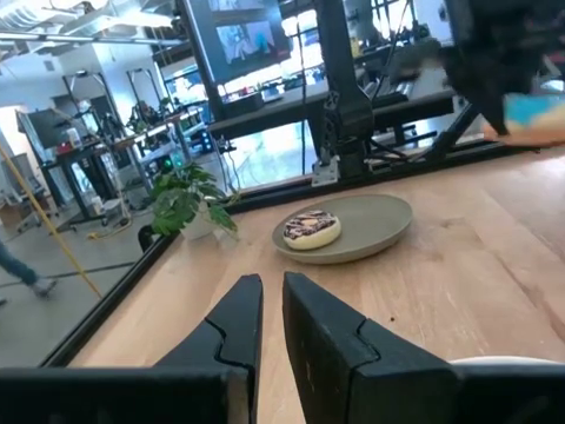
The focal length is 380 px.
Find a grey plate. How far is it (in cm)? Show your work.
Location: (374, 216)
Edges: (274, 243), (412, 216)
Size in the image = sqrt((412 - 274)^2 + (243 - 216)^2) = 141 px
Actual size: about 18.9 cm
Depth = focal length * actual size / size in the image = 380 * 18.9 / 141 = 50.9 cm
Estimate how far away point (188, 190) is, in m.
0.698
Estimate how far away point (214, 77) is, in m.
1.194
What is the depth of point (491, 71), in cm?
34.3
